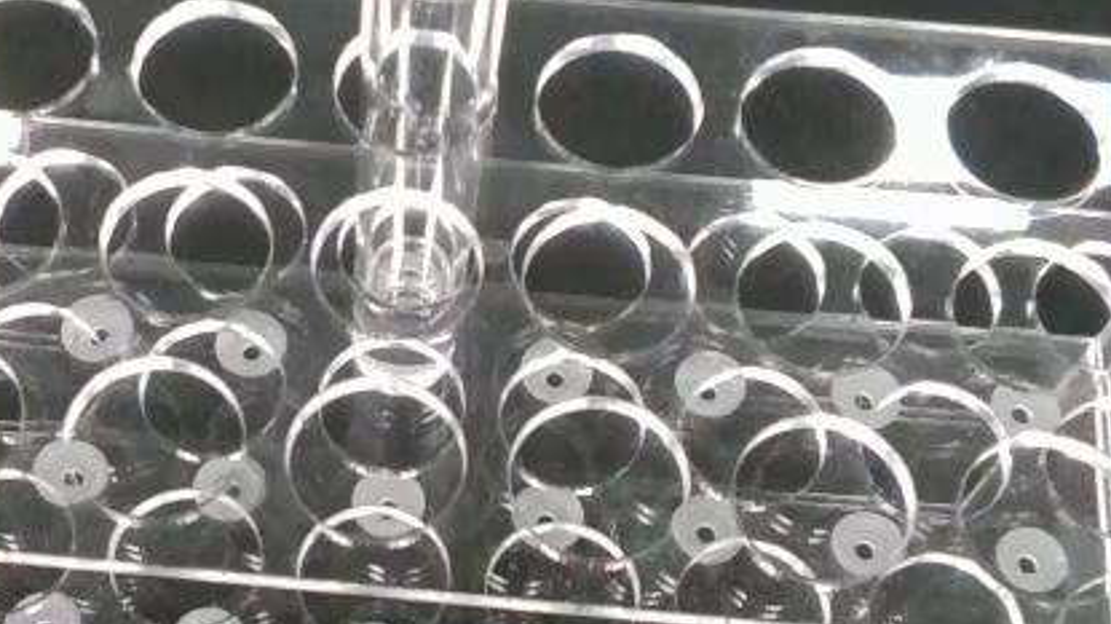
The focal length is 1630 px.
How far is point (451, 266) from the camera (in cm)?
19.8
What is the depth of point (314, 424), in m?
0.206
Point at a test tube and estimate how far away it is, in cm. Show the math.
Pixel: (421, 148)
Edges: (365, 110), (490, 124)
Size in the image = sqrt((490 - 365)^2 + (124 - 110)^2) = 126 px
Actual size: about 1.5 cm
Distance from the camera = focal length * actual size / size in the image = 1630 * 1.5 / 126 = 19.4 cm
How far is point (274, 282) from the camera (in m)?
0.202
